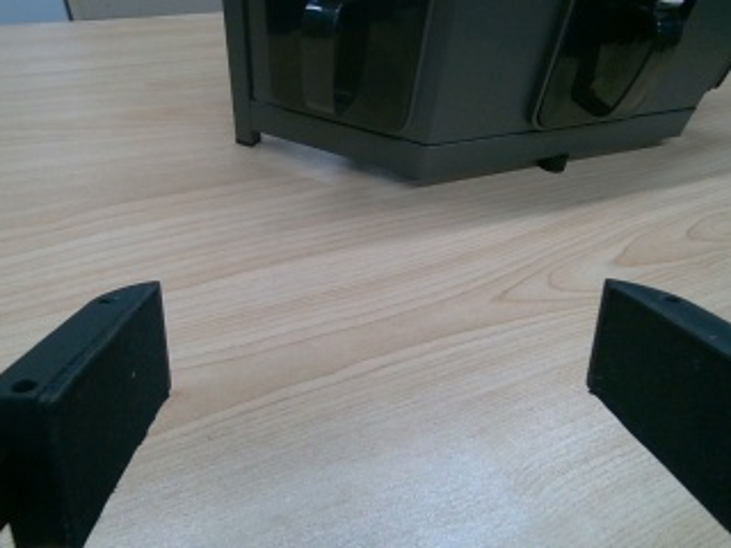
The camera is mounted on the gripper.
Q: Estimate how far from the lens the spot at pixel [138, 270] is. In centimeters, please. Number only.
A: 18.8
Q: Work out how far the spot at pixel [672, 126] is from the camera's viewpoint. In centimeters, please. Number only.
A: 30.4
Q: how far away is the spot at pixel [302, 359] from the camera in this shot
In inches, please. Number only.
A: 6.5
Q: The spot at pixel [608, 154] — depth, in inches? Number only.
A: 11.8
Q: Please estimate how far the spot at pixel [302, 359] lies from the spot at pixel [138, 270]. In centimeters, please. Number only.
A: 7.8
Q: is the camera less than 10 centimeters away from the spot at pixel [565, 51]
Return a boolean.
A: False
